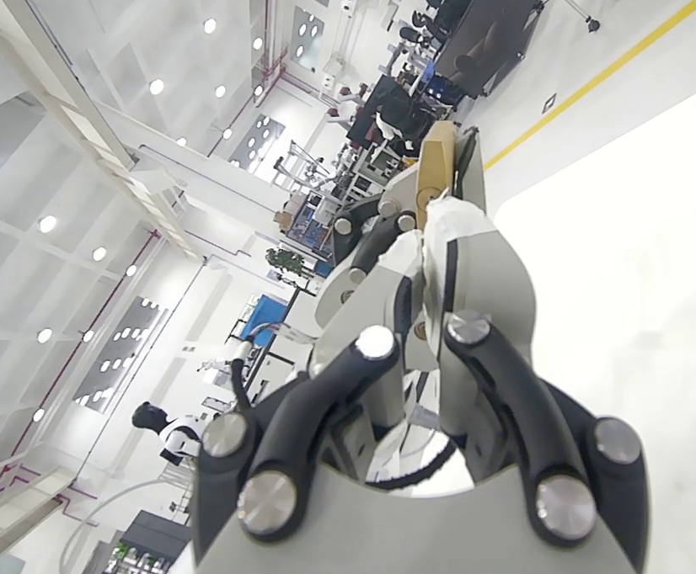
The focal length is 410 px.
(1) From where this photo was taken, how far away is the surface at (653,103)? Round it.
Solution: 4 feet
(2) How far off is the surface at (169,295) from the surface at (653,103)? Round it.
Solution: 20 feet
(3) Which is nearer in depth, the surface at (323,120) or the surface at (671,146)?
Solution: The surface at (671,146)
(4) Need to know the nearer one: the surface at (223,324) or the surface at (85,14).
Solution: The surface at (85,14)
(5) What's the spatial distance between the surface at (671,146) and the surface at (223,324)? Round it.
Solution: 20 feet
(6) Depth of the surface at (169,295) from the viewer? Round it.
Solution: 20 feet
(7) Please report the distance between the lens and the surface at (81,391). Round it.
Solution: 19 feet
